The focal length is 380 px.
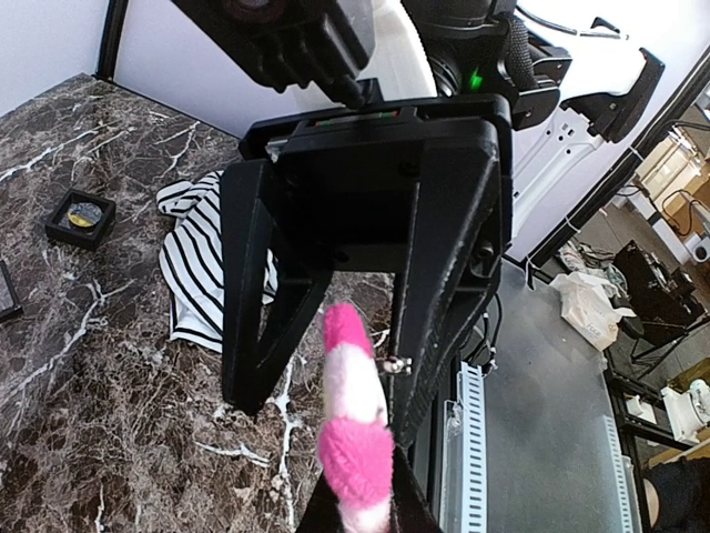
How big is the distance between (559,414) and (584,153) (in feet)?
1.375

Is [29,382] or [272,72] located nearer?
[272,72]

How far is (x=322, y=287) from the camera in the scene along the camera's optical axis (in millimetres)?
159

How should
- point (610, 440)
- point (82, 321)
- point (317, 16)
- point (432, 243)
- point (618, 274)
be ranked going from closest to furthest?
1. point (317, 16)
2. point (432, 243)
3. point (82, 321)
4. point (610, 440)
5. point (618, 274)

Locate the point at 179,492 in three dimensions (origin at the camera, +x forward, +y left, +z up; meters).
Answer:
(0.260, 0.146, -0.194)

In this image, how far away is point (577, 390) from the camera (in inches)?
23.82

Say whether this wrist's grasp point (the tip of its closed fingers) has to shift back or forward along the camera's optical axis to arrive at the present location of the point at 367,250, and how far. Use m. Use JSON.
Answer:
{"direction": "forward", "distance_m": 0.061}

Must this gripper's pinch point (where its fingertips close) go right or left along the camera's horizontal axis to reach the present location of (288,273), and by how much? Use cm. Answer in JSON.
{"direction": "left", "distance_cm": 2.7}

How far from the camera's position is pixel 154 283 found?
38.1 centimetres

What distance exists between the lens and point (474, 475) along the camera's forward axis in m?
0.397

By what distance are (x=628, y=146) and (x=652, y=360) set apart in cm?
345.9

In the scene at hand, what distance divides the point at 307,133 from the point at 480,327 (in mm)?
527

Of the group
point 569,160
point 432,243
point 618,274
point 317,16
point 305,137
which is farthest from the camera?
point 618,274

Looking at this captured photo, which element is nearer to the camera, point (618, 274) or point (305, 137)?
point (305, 137)

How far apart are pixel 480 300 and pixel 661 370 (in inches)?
171.10

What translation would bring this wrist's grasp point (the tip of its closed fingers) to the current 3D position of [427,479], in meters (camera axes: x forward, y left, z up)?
(0.282, -0.083, -0.186)

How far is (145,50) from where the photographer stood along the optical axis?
0.591 metres

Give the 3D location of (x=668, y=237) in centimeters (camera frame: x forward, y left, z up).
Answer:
(54.8, -60.4, 5.1)

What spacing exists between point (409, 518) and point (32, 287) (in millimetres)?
419

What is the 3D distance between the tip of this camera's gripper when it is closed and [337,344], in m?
0.040

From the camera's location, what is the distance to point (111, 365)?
0.302m

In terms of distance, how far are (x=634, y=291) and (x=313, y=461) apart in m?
3.867

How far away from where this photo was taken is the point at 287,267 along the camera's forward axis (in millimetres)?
148

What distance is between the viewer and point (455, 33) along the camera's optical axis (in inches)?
5.76

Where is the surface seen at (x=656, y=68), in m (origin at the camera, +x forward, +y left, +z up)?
(0.265, -0.312, 0.200)

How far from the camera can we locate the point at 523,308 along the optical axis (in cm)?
68.9

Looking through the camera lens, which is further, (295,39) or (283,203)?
(283,203)
